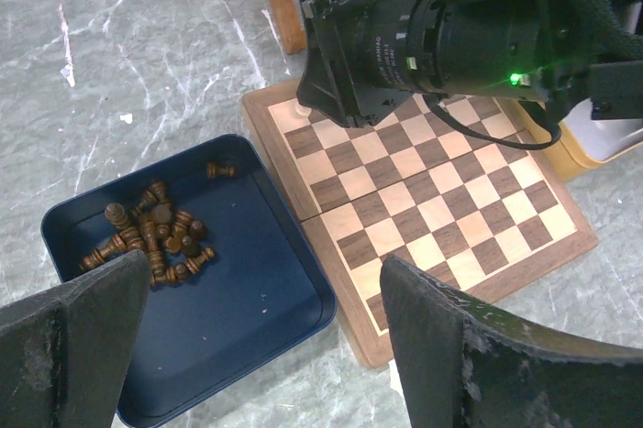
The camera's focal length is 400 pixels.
left/right distance from the fingertips to the dark blue tray at x=225, y=321
[centimeters] Format: JSON Positive means left. -> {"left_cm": 4.3}
how far away is the dark blue tray at x=225, y=321 from the camera in this shot
[centimeters] Format: JSON -> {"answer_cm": 35.5}
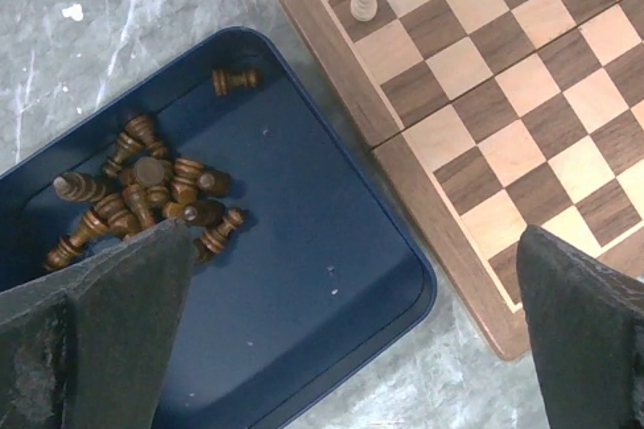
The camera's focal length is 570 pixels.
left/right distance from the fingertips to the board at x=593, y=62
[centimeters] Format: JSON Positive means left. -> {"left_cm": -13.5}
how far away is the board at x=593, y=62 from the camera in this shot
[centimeters] Format: JSON -> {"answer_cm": 34.3}
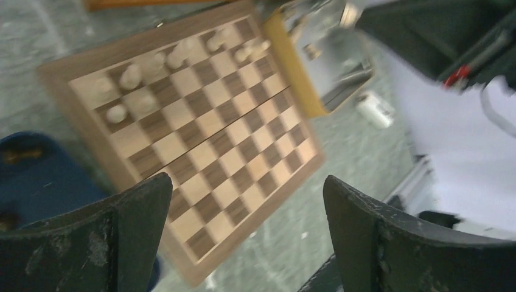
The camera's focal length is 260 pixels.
left/right distance from the fingertips to the board at x=223, y=135
[centimeters] Format: JSON Positive means left. -> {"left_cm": 4.1}
how far away is the board at x=223, y=135 from the camera in this shot
[centimeters] Format: JSON -> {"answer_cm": 34.7}
